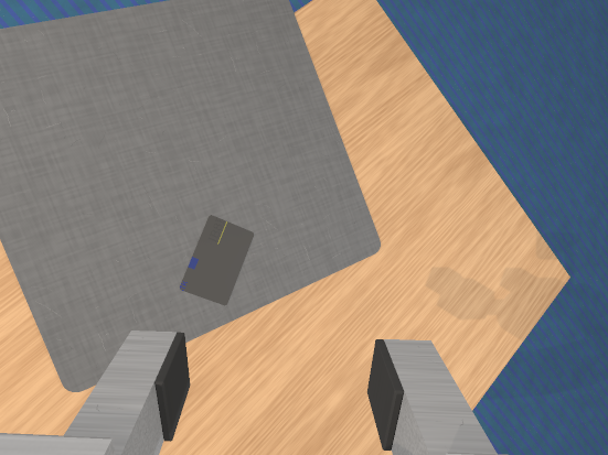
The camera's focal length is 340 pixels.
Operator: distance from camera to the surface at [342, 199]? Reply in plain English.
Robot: It's about 42.4 centimeters away.
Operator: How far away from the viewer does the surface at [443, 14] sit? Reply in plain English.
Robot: Roughly 144.2 centimeters.
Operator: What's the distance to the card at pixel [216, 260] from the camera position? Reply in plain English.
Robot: 36.0 centimeters, roughly.
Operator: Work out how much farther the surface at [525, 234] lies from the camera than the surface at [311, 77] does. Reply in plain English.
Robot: Looks like 11.0 centimeters.
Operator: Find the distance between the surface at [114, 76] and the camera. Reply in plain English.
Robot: The camera is 33.8 centimeters from the surface at [114, 76].
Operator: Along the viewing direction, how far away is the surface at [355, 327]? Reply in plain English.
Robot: Approximately 41.8 centimeters.
